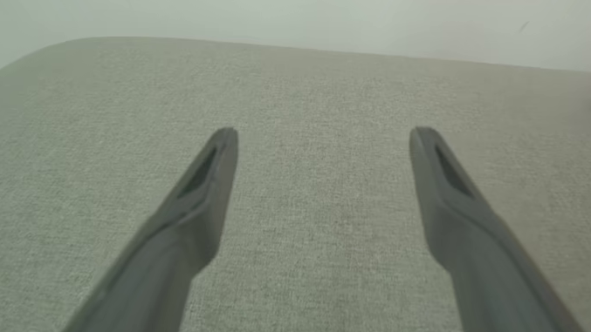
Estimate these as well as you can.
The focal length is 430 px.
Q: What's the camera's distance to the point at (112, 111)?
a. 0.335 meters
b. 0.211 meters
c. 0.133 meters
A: a
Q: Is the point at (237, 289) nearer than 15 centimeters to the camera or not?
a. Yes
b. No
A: b
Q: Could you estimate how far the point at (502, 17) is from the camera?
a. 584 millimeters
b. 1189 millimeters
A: a
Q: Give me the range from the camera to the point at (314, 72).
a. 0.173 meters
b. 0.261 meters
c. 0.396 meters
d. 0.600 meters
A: c
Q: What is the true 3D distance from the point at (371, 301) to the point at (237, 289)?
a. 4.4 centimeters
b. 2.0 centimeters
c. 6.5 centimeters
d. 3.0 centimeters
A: c
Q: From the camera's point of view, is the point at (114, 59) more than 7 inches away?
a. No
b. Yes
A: b
